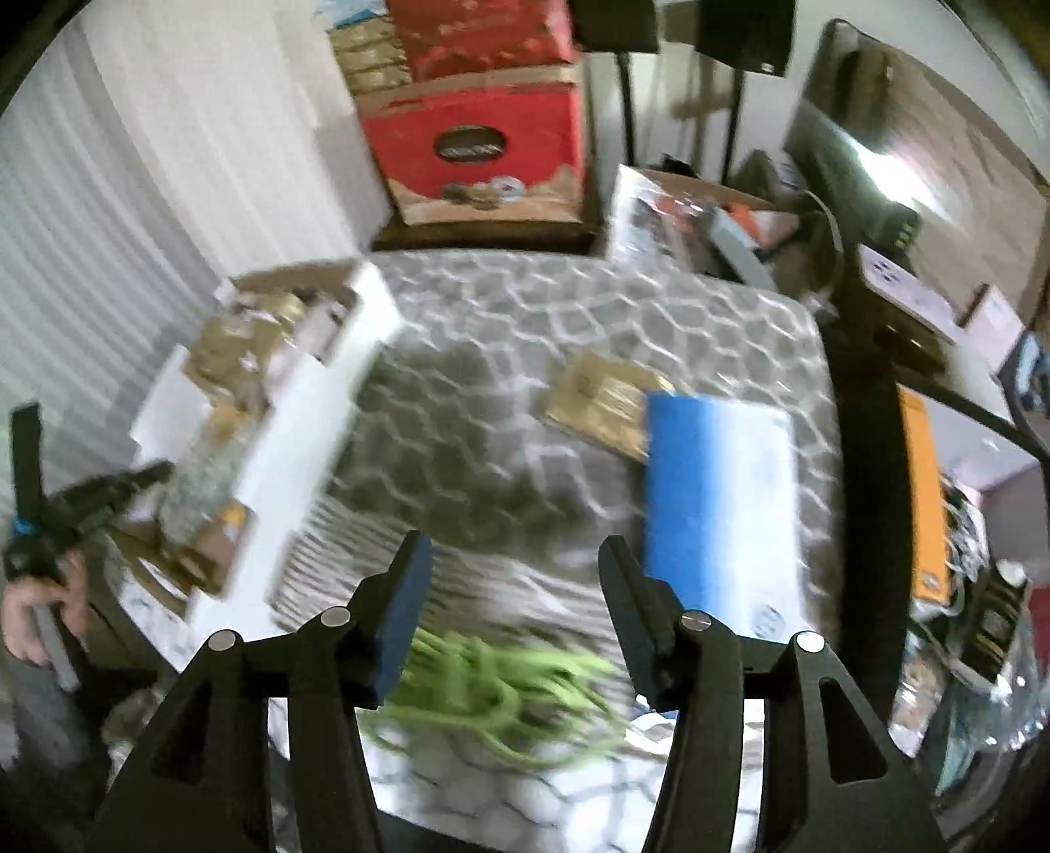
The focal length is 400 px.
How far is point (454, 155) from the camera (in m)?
0.53
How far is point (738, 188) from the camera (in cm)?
78.9
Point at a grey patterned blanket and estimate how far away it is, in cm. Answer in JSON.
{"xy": [525, 407], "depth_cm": 25.3}
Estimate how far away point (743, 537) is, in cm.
18.3
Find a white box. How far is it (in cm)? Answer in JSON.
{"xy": [315, 394], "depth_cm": 22.0}
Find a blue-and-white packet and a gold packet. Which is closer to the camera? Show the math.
Blue-and-white packet: at (716, 499), depth: about 18.8 cm
Gold packet: at (601, 401), depth: about 22.0 cm
Comparison: 18.8 < 22.0
Closer to the camera: blue-and-white packet
